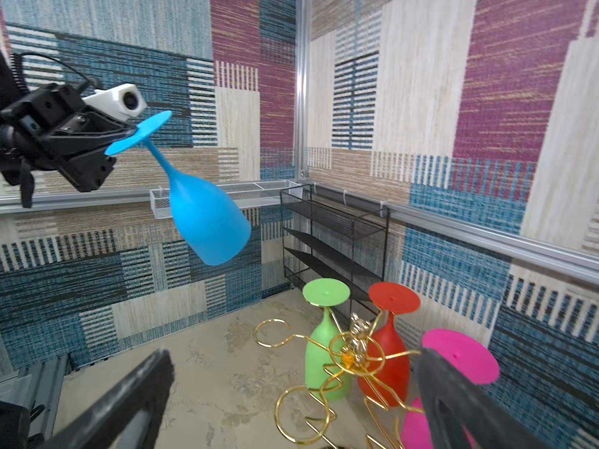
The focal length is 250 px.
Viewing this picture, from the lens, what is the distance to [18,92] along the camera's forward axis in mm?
253

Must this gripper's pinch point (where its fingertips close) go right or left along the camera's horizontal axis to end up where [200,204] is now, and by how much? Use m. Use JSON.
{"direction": "left", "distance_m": 0.113}

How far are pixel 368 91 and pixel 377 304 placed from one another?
0.509 meters

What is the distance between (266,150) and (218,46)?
0.980ft

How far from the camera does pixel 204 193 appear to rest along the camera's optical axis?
0.981 ft

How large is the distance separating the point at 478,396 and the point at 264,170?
841 mm

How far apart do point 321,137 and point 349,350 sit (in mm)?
659

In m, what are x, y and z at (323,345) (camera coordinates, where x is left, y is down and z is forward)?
(-0.036, 0.173, 0.391)

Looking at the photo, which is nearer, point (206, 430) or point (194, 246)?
point (194, 246)

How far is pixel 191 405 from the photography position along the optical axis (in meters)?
0.552

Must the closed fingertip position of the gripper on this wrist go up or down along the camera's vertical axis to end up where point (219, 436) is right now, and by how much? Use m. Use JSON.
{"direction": "down", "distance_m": 0.340}

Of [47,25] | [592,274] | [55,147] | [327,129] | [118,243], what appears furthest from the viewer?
[327,129]

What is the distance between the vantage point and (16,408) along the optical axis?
1.280ft

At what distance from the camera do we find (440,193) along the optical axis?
551 millimetres

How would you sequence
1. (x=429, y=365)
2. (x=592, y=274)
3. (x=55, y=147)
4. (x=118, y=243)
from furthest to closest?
(x=118, y=243)
(x=592, y=274)
(x=55, y=147)
(x=429, y=365)

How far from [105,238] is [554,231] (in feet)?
3.108

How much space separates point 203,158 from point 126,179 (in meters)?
0.201

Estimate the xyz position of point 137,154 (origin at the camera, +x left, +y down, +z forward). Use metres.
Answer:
(0.419, -0.170, 0.642)

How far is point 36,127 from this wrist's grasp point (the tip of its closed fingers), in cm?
34.3

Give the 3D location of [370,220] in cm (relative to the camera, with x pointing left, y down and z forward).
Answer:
(-18.1, -1.0, 65.6)

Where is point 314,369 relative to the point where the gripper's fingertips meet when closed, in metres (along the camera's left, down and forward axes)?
(-0.027, 0.173, 0.324)

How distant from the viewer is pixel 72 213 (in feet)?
1.963

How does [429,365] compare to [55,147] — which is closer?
[429,365]

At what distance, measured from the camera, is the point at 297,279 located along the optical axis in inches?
35.04

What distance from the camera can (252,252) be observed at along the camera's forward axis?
0.919 m

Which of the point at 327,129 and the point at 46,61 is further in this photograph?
the point at 327,129

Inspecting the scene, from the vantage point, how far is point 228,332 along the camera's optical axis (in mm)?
758
